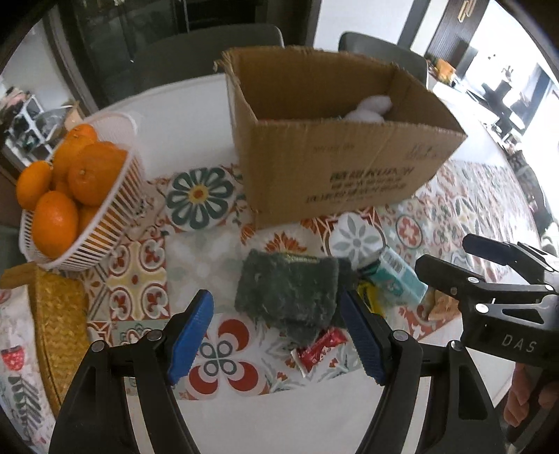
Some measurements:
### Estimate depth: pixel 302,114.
0.262 metres

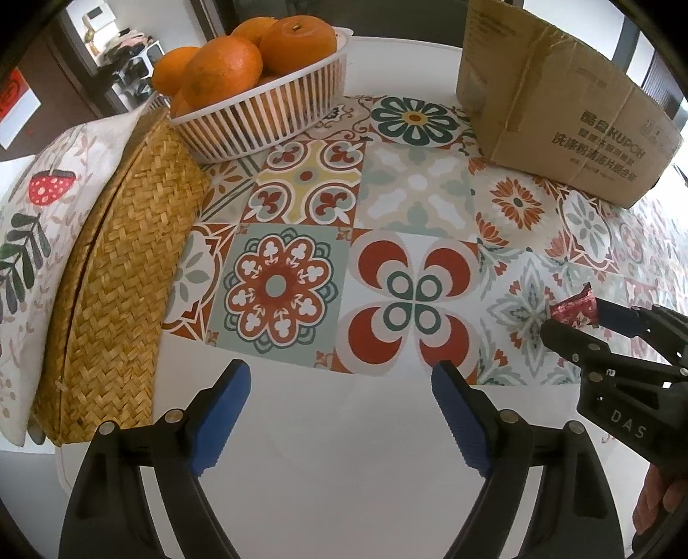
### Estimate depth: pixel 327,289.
0.174 metres

